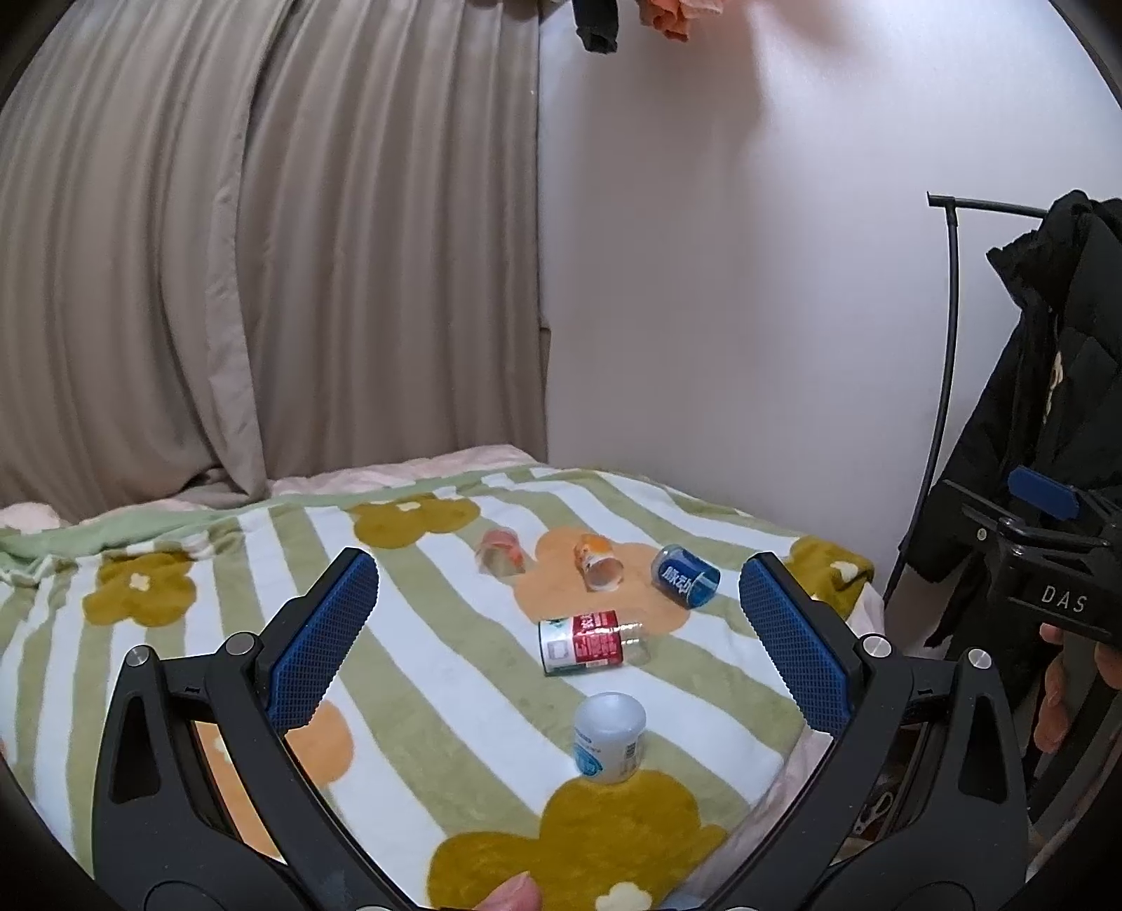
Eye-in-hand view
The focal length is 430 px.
[request] how wide would u say the pink cup at [500, 551] is
1) 2.9 in
2) 1.3 in
3) 6.2 in
4) 13.4 in
[reply] 1
[request] Compare the depth of the pink cup at [500, 551] and the red cup at [583, 642]. Which is farther?
1) the pink cup
2) the red cup
[reply] 1
[request] Say the depth of the white cup at [609, 738].
1) 11.4 in
2) 5.8 in
3) 22.3 in
[reply] 1
